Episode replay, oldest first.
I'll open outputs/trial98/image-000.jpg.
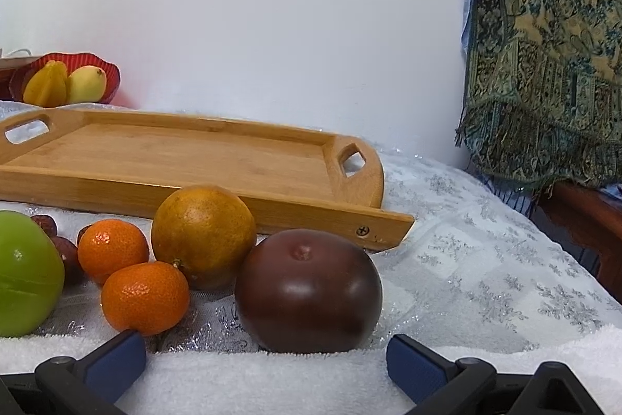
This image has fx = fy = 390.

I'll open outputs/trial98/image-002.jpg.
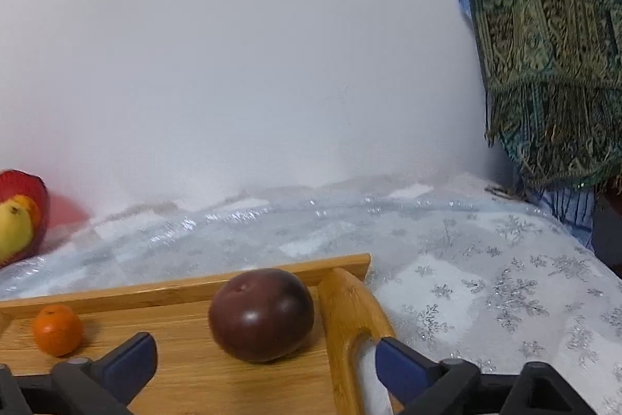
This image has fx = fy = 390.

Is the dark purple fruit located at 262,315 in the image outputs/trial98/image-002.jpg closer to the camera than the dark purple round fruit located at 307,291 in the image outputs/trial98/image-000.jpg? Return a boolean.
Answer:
False
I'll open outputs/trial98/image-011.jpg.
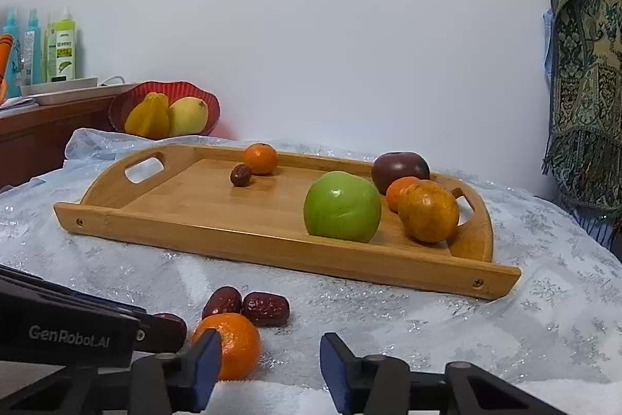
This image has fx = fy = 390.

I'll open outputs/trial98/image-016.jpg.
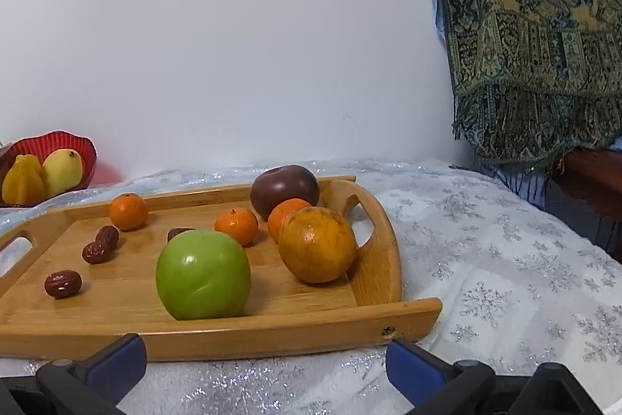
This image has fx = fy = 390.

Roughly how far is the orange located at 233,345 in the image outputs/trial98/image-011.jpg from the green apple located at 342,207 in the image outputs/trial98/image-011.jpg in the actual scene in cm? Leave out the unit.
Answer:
12.9
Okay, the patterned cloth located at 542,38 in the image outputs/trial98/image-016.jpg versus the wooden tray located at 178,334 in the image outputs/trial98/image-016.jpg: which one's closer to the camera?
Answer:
wooden tray
